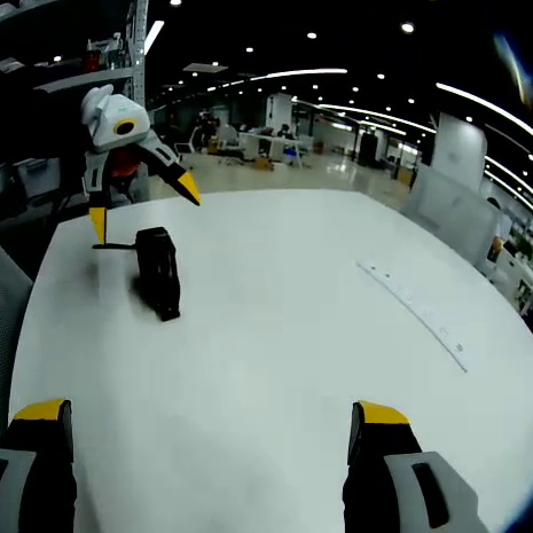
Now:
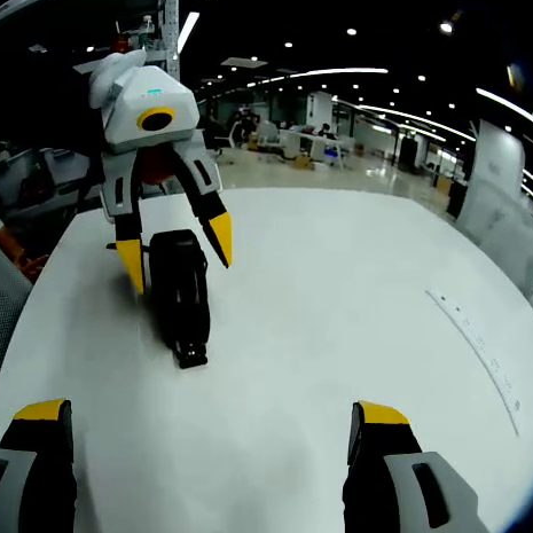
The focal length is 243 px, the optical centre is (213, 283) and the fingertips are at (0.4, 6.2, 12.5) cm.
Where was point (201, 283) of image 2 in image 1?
[172, 261]
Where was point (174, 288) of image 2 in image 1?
[156, 263]
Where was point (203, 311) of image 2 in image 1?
[175, 284]
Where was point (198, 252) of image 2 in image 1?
[169, 241]
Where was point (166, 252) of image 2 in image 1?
[151, 241]
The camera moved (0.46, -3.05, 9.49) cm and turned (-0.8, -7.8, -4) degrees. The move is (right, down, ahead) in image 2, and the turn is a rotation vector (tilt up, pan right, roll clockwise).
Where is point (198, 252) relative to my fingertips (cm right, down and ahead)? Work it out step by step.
Same point in image 1: (169, 241)
Lens distortion: small
With the camera's turn undone = (169, 241) rotated by (0.8, 7.8, 4) degrees = (206, 236)
Shift in y = 236 - 252 = -16 px
Pixels from centre = 236 - 283 = -47 px
Depth = (focal length × move down - pixels from centre × move ahead) / shift = (243 × (-3.05) - (-47) × 9.49) / (-16) = (-741.15 - (-446.03)) / (-16) = -295.12 / (-16) = 18.4 cm
Right of the camera = (x - centre x) × depth / focal length = (198 - 213) × 18.4 / 243 = -1.1 cm
Down from the camera = (y - centre y) × depth / focal length = (252 - 283) × 18.4 / 243 = -2.3 cm
Offset = (right, down, depth) - fingertips = (-1.1, -2.3, 18.4) - (0.4, 6.2, 12.5) = (-1.5, -8.5, 5.9) cm
Between the fingers? no
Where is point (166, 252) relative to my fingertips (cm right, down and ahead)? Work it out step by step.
Same point in image 1: (151, 241)
Lens distortion: too large to triangulate
Depth ≈ 18.8 cm
Right of the camera = (x - centre x) × depth / focal length = (166 - 213) × 18.8 / 243 = -3.6 cm
Down from the camera = (y - centre y) × depth / focal length = (252 - 283) × 18.8 / 243 = -2.4 cm
Offset = (right, down, depth) - fingertips = (-3.6, -2.4, 18.8) - (0.4, 6.2, 12.5) = (-4.0, -8.6, 6.3) cm
Between the fingers? no
